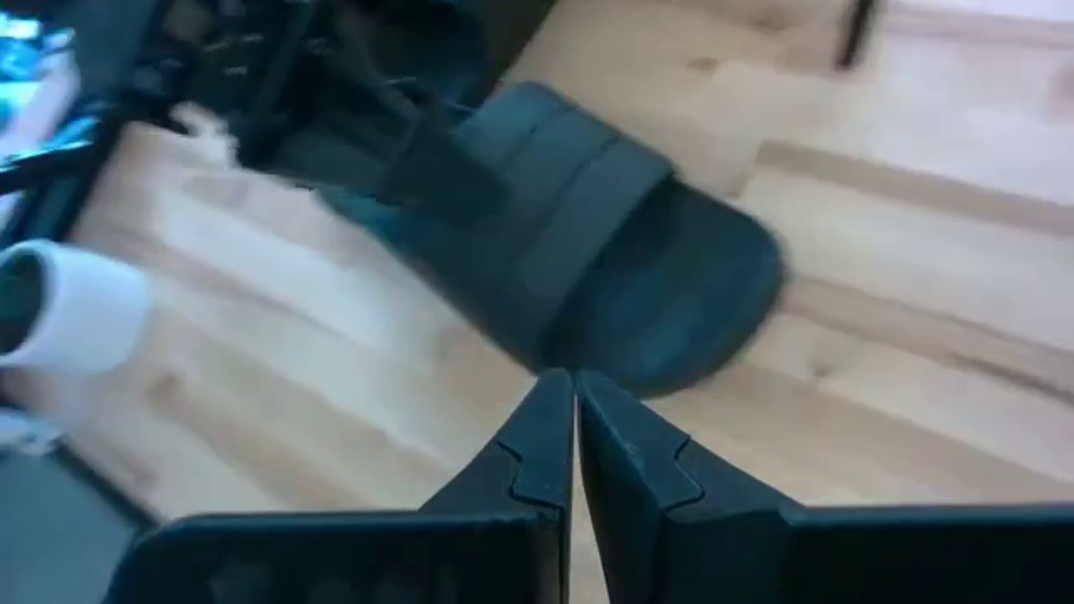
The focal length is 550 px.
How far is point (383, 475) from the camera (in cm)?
35.2
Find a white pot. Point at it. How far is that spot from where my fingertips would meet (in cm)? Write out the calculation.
Where the fingertips would meet: at (589, 396), depth: about 10.9 cm
White pot: at (88, 328), depth: about 41.9 cm
Ahead = object depth - fingertip depth = 41.9 - 10.9 = 31.0 cm
Right of the fingertips: about -35.6 cm
Down from the fingertips: about 0.1 cm
Total distance = sqrt(ahead^2 + right^2 + down^2) = sqrt(31.0^2 + (-35.6)^2 + 0.1^2) = 47.2 cm
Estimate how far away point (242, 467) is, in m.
0.393
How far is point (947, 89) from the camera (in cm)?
30.4
